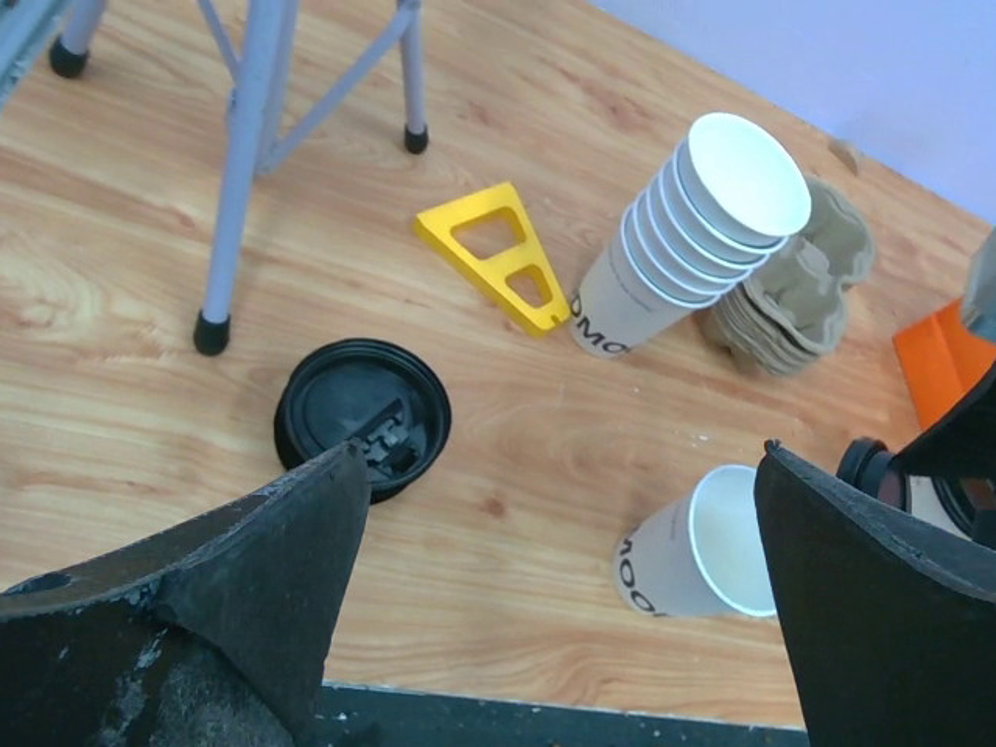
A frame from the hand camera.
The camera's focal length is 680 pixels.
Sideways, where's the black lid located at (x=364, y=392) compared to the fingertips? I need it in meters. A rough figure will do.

In the left-right direction, the black lid located at (x=364, y=392) is displaced from the claw by 0.12 m to the left.

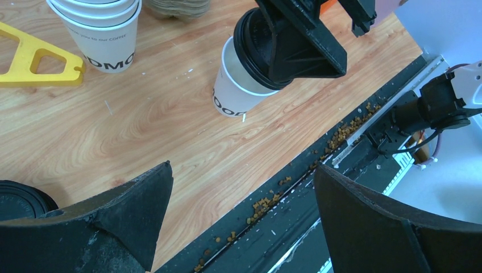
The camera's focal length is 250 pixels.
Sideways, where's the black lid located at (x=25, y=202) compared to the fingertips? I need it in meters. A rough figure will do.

In the left-right direction, the black lid located at (x=25, y=202) is displaced from the claw by 0.21 m to the left.

